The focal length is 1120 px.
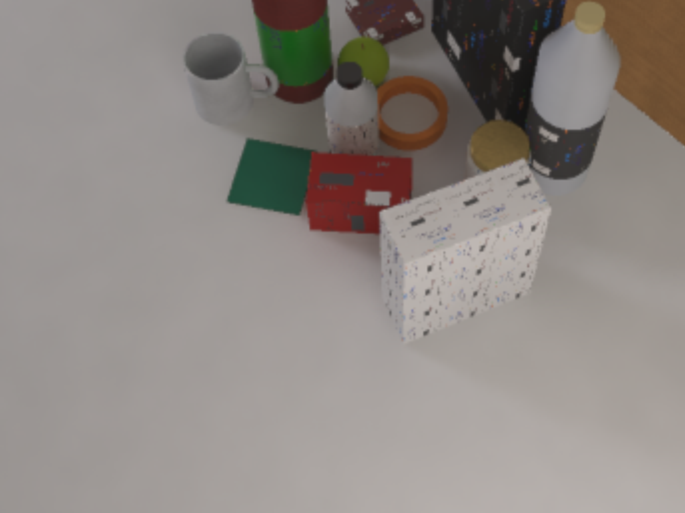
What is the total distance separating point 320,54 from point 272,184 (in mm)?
169

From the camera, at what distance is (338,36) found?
1.48 meters

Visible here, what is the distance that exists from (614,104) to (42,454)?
2.599 feet

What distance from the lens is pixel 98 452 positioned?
1.26m

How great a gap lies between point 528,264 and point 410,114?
0.30m

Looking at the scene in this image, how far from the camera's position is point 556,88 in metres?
1.17

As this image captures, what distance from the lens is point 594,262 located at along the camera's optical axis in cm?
132.3

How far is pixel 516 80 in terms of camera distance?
1.27 meters

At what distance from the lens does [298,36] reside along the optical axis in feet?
4.29

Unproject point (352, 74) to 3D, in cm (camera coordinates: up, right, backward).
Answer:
(20.4, 1.0, -125.3)

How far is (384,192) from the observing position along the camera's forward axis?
1.29 metres

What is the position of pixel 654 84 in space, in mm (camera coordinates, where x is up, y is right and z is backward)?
(386, 704, -2463)

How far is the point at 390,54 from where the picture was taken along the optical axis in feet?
4.80

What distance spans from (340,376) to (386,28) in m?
0.47

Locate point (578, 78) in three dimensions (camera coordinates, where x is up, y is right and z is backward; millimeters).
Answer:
(185, 246, -1144)

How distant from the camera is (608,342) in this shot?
1.28 meters
